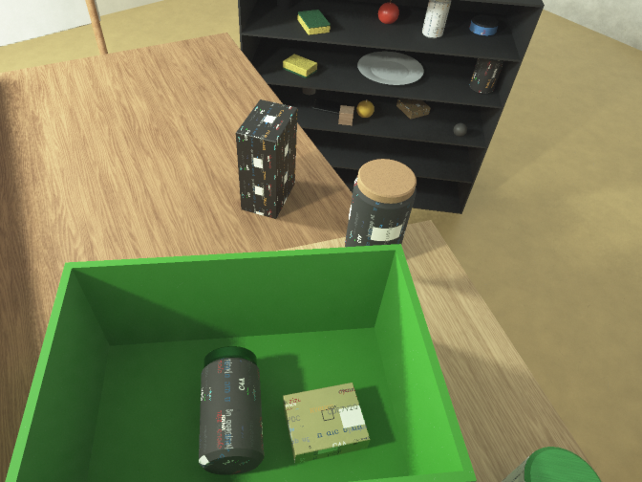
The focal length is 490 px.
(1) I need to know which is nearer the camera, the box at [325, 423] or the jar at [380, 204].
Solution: the box
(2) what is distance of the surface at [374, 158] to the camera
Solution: approximately 193.7 centimeters
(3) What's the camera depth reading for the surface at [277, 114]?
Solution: approximately 76.2 centimeters
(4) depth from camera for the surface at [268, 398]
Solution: approximately 62.0 centimeters
